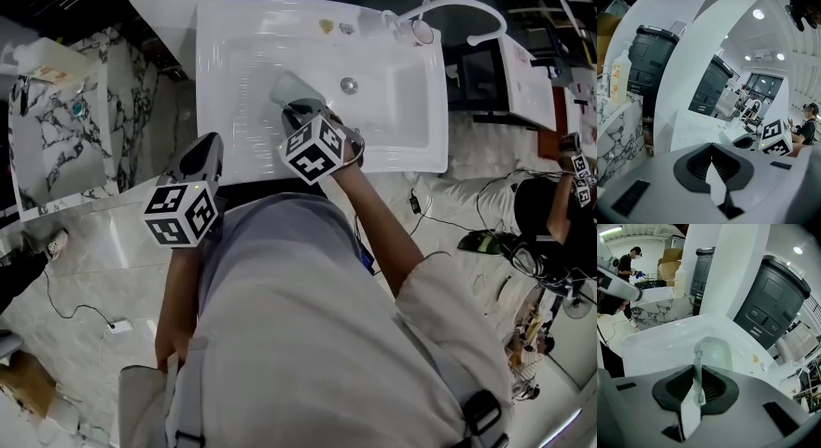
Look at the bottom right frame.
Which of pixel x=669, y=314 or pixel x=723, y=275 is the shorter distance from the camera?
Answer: Pixel x=723, y=275.
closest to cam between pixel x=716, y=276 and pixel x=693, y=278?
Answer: Pixel x=716, y=276.
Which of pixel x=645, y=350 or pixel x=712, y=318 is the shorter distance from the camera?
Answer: Pixel x=645, y=350.
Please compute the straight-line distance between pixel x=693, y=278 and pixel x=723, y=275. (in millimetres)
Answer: About 719 mm.
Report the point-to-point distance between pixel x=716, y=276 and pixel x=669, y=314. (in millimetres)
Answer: About 405 mm.
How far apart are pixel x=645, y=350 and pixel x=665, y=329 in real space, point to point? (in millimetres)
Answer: About 96 mm.
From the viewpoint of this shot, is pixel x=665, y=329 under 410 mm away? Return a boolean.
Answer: True
